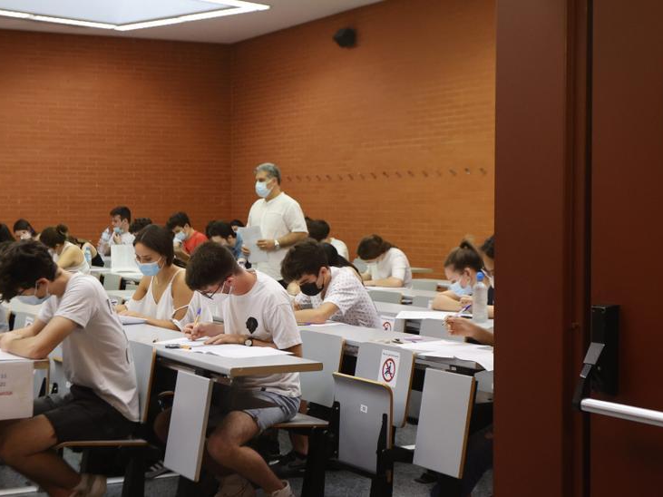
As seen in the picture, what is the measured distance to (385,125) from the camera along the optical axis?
1239 cm

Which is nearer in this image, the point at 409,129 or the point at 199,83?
the point at 409,129

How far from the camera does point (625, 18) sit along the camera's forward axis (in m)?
2.17

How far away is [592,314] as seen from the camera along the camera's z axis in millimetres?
2217

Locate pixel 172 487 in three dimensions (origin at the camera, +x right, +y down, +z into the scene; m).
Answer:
(-0.78, 1.17, 4.87)

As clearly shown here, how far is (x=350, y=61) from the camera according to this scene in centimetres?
1290

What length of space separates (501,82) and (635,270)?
580mm

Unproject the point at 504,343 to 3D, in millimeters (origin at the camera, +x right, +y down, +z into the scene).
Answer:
(426, 233, 2446)

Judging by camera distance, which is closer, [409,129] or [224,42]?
[409,129]

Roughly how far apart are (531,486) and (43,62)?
13382mm

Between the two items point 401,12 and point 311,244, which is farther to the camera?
point 401,12

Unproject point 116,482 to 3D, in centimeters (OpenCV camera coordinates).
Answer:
(-108, 117, 496)

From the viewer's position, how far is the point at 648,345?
2.16 meters

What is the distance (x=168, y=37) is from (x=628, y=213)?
13555mm

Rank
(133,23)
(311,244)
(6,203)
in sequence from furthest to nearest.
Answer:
1. (6,203)
2. (133,23)
3. (311,244)

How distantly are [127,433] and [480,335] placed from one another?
5.34 ft

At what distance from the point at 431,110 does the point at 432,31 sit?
920 mm

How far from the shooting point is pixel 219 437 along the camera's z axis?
399cm

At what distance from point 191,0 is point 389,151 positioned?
322 cm

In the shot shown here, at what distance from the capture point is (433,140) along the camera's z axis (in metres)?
11.7

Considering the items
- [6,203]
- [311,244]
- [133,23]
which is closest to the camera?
[311,244]

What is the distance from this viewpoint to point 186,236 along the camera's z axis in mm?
9389

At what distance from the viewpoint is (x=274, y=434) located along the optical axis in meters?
5.06
